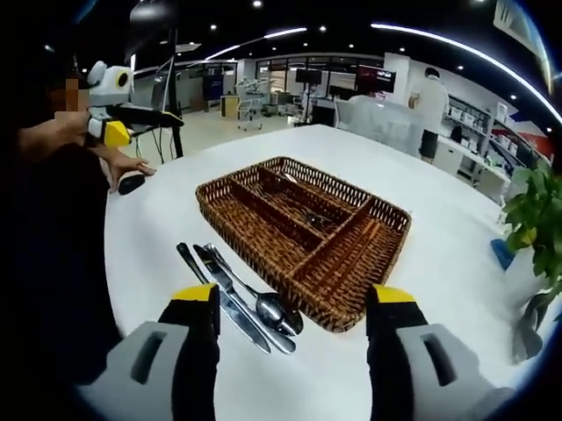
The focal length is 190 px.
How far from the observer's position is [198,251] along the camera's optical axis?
0.28 m

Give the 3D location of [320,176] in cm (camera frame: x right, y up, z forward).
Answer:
(6.7, 6.5, 42.6)

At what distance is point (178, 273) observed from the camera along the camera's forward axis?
0.24m

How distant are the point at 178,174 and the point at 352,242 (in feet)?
1.65

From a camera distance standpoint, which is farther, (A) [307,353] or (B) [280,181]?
(B) [280,181]

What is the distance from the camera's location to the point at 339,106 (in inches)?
76.27

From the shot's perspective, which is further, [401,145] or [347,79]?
[347,79]

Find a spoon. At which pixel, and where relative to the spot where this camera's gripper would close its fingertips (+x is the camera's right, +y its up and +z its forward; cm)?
(270, 310), offset (-3.8, -8.0, 8.1)

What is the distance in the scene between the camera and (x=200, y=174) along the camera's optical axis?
0.49 metres

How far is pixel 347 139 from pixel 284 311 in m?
0.87

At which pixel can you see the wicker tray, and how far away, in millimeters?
(351, 294), 227 millimeters

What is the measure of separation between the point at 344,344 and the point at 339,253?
145mm

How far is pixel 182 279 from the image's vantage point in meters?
0.23

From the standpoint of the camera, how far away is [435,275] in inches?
10.09

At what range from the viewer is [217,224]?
29.7 centimetres

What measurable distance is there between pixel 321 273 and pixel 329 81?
5516 mm

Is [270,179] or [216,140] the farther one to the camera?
[216,140]

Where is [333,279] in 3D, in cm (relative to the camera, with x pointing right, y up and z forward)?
(6.0, -10.8, 24.7)

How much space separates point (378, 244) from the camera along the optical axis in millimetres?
305
